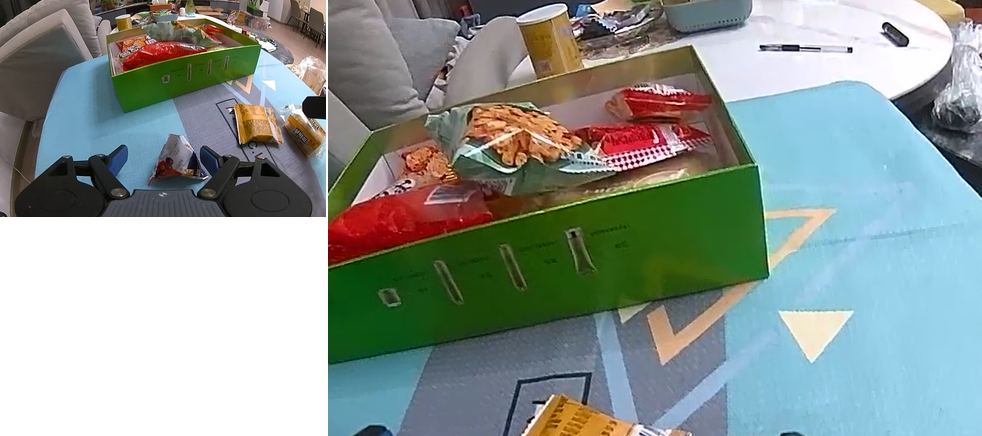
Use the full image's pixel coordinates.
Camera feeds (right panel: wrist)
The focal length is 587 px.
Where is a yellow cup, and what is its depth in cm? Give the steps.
Position in the image: (551, 43)
Edge pixels: (526, 49), (573, 35)
Span in the image = √((573 − 526)² + (49 − 35)²) = 49 px
True span ≈ 7.8 cm
Depth = focal length × true span / span in the image = 587 × 7.8 / 49 = 93.4 cm
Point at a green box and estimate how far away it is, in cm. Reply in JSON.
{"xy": [547, 292], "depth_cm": 31.0}
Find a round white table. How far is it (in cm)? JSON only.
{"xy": [815, 39], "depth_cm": 79.3}
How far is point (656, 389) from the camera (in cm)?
27.0
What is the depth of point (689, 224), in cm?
28.1
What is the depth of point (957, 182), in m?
0.317
